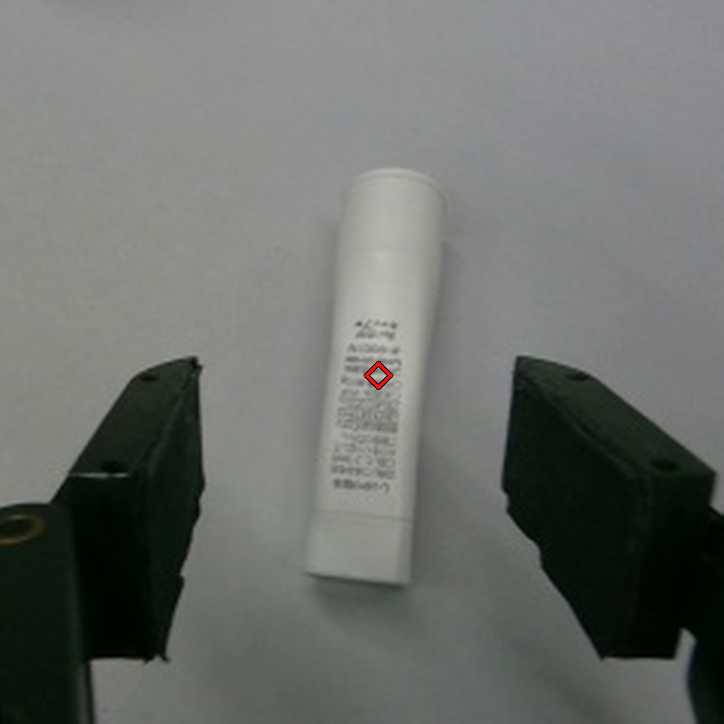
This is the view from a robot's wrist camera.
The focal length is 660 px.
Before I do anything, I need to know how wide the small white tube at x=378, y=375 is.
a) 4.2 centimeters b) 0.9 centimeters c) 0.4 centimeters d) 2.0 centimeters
d
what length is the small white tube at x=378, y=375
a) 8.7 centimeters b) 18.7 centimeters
a
